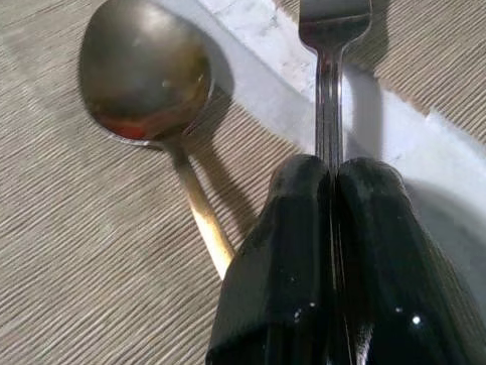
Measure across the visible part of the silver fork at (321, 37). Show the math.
Actual span ≈ 1.9 cm
Edges: (300, 38), (357, 37)
Apparent span = sqrt((357 - 300)^2 + (38 - 37)^2) = 57 px
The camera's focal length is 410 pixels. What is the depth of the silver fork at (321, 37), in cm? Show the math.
Distance from the camera = focal length * actual span / apparent span = 410 * 1.9 / 57 = 13.7 cm
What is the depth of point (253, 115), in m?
0.125
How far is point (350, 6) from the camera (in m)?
0.145
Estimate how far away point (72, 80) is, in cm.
13.7
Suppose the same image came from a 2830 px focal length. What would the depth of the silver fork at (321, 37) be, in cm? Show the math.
Distance from the camera = focal length * actual span / apparent span = 2830 * 1.9 / 57 = 94.3 cm
